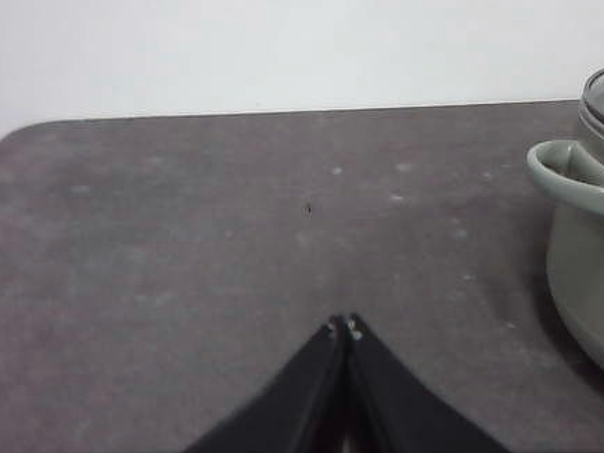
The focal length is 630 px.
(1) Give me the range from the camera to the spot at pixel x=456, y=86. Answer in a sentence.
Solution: The camera is 780 mm from the spot at pixel x=456, y=86.
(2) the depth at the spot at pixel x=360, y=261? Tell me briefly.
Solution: Around 457 mm.
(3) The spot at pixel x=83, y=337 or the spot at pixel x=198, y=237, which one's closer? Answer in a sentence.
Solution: That's the spot at pixel x=83, y=337.
